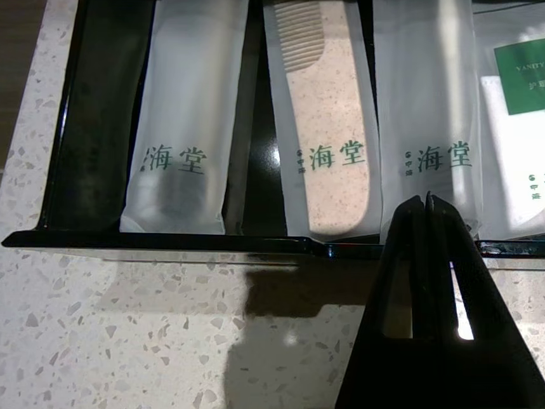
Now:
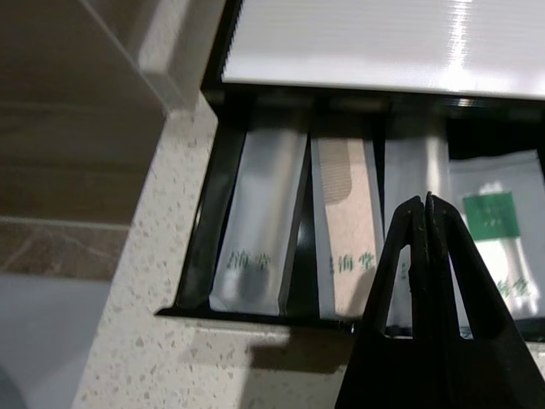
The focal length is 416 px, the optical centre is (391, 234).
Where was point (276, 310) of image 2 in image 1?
[220, 229]
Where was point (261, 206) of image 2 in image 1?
[188, 78]
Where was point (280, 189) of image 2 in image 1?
[215, 51]
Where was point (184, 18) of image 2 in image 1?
out of view
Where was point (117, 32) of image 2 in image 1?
out of view
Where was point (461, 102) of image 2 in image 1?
out of view
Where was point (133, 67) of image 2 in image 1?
out of view
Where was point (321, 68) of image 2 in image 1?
out of view
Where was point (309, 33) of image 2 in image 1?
out of view
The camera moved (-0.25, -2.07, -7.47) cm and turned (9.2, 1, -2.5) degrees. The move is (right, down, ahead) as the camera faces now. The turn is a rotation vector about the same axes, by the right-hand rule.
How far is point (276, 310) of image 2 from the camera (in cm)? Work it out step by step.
Match in image 1: (220, 229)
Lens distortion: small
Without the rotation = (220, 229) rotated by (-9.2, -1, 2.5) degrees = (209, 289)
Shift in x = 209 - 276 = -67 px
Pixels from centre = 209 - 391 = -182 px
Depth = (focal length * move right - pixels from centre * move ahead) / shift = (416 * (-0.25) - (-182) * (-7.47)) / (-67) = (-104 - 1359.54) / (-67) = -1463.54 / (-67) = 21.8 cm
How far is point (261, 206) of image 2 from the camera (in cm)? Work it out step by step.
Match in image 1: (188, 78)
Lens distortion: small
Without the rotation = (188, 78) rotated by (-9.2, -1, 2.5) degrees = (194, 141)
Shift in x = 194 - 261 = -67 px
Pixels from centre = 194 - 391 = -197 px
Depth = (focal length * move right - pixels from centre * move ahead) / shift = (416 * (-0.25) - (-197) * (-7.47)) / (-67) = (-104 - 1471.59) / (-67) = -1575.59 / (-67) = 23.5 cm
